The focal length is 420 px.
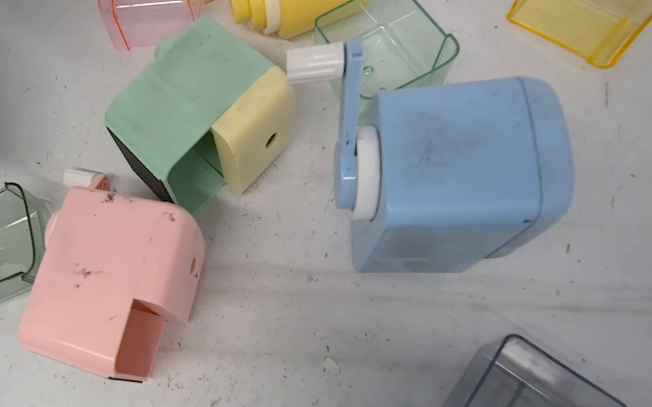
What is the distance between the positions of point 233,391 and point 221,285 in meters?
0.05

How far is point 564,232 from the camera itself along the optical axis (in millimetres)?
249

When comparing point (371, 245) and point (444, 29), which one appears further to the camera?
point (444, 29)

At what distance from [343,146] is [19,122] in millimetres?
222

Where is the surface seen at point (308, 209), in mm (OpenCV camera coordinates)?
(-12, 4, 240)

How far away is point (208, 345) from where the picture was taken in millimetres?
206

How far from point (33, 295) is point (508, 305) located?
226 mm

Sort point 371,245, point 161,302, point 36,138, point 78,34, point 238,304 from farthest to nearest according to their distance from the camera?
point 78,34
point 36,138
point 238,304
point 371,245
point 161,302

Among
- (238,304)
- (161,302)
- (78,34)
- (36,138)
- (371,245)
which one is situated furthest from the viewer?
(78,34)

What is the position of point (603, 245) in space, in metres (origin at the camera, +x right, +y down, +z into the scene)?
(0.129, 0.023, 0.248)

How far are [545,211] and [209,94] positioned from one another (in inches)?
5.51

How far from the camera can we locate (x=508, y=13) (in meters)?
0.29

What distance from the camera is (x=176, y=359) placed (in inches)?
7.90

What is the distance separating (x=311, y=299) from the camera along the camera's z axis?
221 mm

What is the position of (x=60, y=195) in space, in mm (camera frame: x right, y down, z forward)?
(-163, -7, 228)

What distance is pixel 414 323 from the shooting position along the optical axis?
0.22 metres

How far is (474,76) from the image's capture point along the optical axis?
0.28 m

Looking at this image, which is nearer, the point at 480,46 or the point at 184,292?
the point at 184,292

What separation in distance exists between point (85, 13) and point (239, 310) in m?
0.23

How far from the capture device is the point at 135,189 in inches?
9.22

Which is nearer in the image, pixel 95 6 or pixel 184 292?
pixel 184 292

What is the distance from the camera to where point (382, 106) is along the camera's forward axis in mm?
174

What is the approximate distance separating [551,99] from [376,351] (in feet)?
0.39
